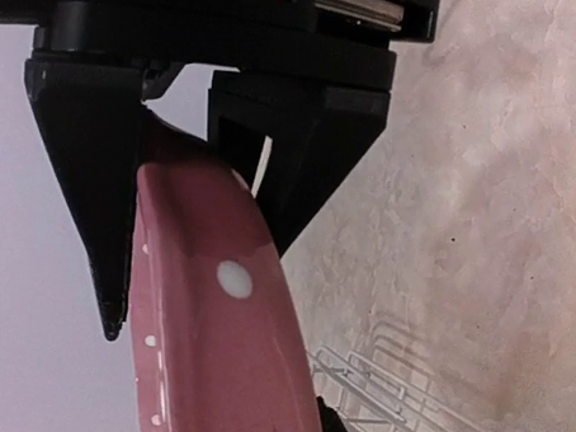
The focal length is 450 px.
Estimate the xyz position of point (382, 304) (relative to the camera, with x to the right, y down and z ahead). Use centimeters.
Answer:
(7.3, 6.7, 33.4)

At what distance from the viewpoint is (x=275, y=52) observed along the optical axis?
79 millimetres

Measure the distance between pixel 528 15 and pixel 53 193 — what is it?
52.6 centimetres

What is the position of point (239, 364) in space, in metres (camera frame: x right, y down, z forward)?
(-0.008, 0.024, 0.069)

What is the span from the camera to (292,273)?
453mm

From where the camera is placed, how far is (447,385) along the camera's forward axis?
27.0cm

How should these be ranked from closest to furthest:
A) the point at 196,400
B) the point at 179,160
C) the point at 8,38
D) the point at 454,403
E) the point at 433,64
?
the point at 196,400, the point at 179,160, the point at 454,403, the point at 433,64, the point at 8,38

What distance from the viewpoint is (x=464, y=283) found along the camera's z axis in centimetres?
26.9

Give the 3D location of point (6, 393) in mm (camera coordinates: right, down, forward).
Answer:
(-362, 235, 473)

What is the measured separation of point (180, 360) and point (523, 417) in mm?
235

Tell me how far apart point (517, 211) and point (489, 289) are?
50 millimetres

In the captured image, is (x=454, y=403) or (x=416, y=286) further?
(x=416, y=286)

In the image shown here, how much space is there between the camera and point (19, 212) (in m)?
0.482

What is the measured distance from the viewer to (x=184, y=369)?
0.065 m

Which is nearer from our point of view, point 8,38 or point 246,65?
point 246,65

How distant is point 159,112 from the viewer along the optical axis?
0.566m

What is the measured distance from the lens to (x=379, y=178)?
0.348 m

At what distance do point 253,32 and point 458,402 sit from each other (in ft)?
0.875

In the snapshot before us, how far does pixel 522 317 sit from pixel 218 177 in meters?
0.214

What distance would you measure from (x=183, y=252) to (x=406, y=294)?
264 millimetres

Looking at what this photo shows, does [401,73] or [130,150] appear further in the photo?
[401,73]

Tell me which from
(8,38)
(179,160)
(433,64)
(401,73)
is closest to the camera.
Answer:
(179,160)

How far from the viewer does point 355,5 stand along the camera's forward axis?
3.43 inches
